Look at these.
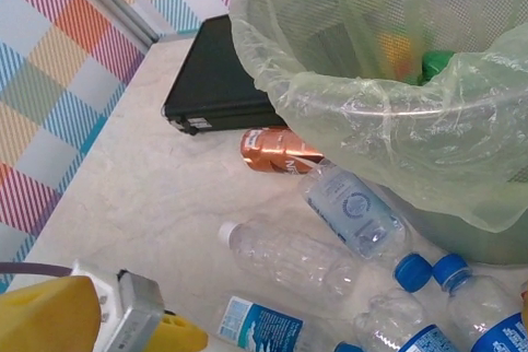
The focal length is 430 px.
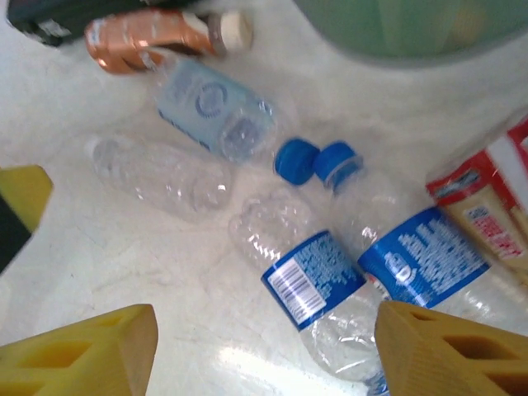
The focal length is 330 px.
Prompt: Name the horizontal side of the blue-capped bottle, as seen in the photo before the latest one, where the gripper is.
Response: Left

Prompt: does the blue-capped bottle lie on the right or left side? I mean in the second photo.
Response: Right

